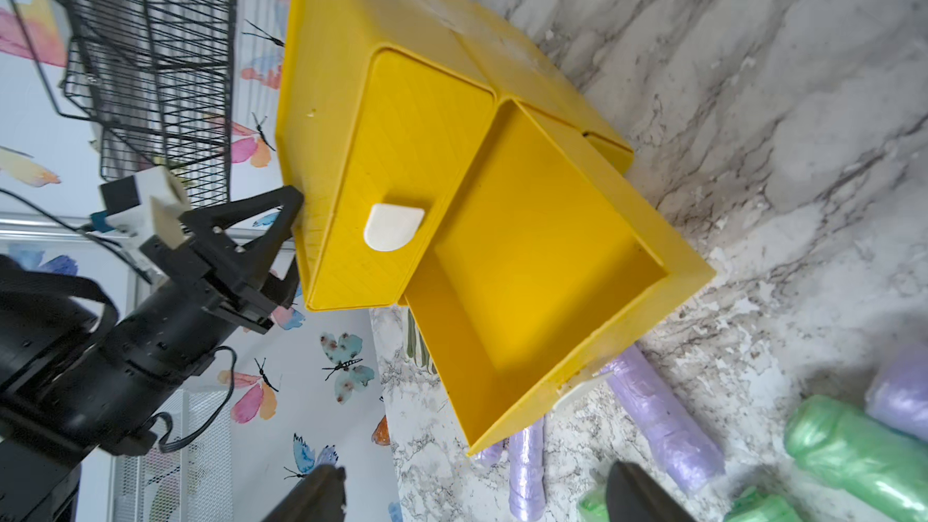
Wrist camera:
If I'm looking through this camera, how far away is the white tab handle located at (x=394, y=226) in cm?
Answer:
22.6 cm
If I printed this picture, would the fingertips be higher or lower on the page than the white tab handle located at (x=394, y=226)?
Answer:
lower
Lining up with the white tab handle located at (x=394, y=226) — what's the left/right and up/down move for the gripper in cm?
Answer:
left 4.8 cm, then up 2.0 cm
